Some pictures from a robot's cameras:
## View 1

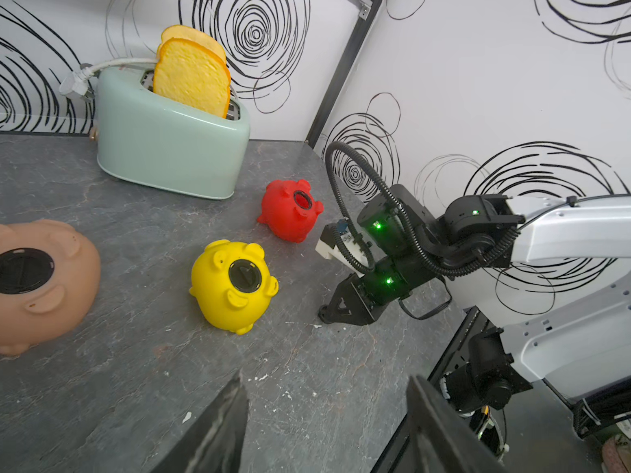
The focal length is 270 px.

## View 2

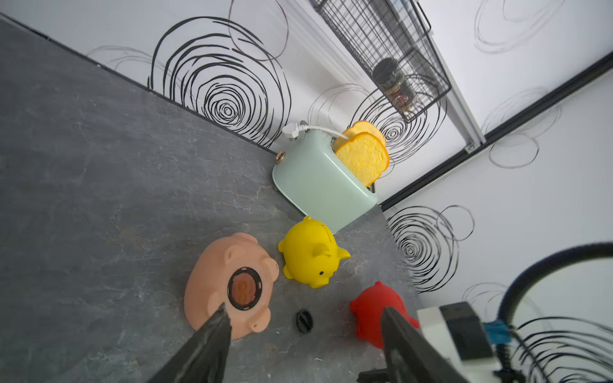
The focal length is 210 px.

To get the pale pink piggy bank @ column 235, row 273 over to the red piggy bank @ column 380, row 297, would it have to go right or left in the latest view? Right.
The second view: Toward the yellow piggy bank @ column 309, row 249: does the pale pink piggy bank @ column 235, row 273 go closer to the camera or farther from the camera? Farther.
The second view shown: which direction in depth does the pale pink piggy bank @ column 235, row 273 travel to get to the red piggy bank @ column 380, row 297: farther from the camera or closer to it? Farther.
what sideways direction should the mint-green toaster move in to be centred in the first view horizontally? Right.
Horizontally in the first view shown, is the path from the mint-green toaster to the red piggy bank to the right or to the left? Right.
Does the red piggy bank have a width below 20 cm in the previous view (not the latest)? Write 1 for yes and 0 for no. 1
